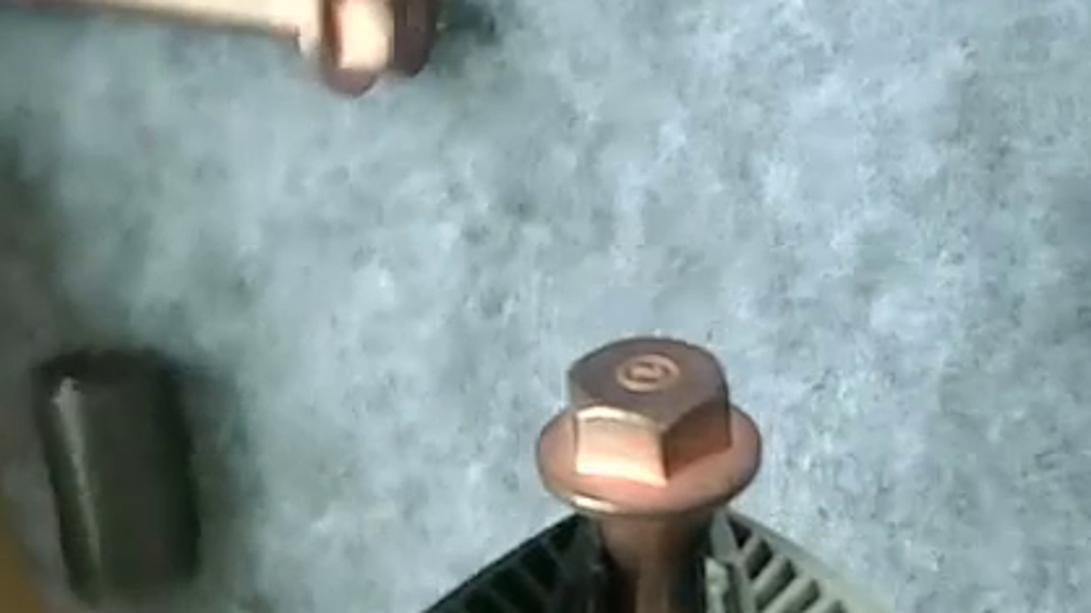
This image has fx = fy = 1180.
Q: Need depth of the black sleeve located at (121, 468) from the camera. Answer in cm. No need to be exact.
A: 16 cm.
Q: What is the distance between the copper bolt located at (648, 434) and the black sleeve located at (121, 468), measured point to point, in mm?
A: Around 96 mm.
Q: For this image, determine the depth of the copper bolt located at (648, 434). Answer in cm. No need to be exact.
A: Roughly 10 cm.
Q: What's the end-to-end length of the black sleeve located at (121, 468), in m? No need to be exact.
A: That's around 0.04 m.
